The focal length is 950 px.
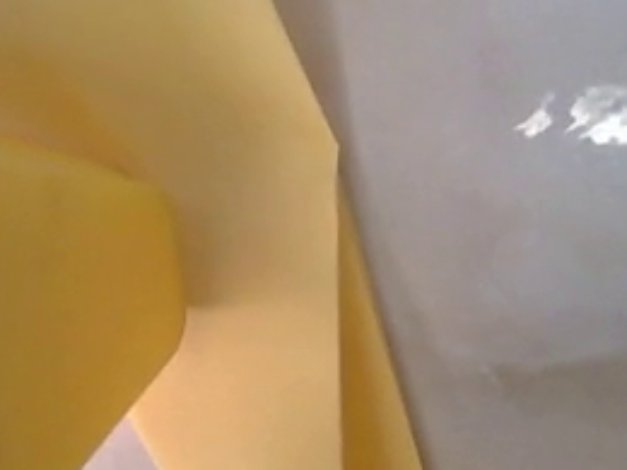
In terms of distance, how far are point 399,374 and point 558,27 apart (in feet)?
0.102

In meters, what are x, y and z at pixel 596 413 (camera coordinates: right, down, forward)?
(0.022, 0.014, 0.076)

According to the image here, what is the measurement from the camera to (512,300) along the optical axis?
0.258 feet

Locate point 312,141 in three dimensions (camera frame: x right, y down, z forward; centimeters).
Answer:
(0.0, -0.8, 8.6)

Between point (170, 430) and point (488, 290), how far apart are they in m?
0.039

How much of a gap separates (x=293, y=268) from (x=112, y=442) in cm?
3.3

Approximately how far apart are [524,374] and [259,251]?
2.7cm

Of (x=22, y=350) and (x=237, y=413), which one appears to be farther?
(x=237, y=413)

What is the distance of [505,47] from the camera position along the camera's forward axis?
0.078m

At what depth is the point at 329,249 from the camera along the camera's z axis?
0.282ft

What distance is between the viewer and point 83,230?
0.072 m

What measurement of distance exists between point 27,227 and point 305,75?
3.2 centimetres

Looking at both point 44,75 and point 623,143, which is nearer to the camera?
point 623,143

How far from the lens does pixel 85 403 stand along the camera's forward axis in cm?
7.0

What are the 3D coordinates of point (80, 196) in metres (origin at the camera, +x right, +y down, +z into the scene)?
(-0.018, -0.003, 0.073)

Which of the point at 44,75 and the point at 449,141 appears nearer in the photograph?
the point at 449,141

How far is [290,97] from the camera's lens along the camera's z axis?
0.087 meters

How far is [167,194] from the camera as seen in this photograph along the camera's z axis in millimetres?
95

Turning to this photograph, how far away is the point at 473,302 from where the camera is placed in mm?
80

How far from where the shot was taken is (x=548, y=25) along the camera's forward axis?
0.076 m
